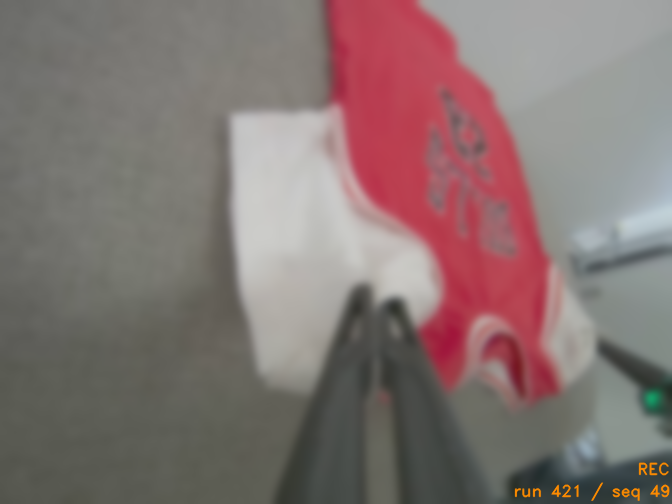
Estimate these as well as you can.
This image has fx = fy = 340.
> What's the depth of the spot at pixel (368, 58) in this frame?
Approximately 22.9 centimeters
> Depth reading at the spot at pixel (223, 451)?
Approximately 14.6 centimeters
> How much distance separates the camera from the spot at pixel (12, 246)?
Approximately 11.5 centimeters
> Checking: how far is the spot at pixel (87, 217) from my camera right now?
Approximately 12.7 centimeters
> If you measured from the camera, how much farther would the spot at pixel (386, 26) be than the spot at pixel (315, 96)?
Approximately 6.0 centimeters
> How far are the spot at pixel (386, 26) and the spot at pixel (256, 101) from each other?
Approximately 15.5 centimeters
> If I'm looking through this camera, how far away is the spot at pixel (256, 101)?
Approximately 17.4 centimeters
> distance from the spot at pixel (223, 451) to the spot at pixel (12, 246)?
Approximately 10.4 centimeters
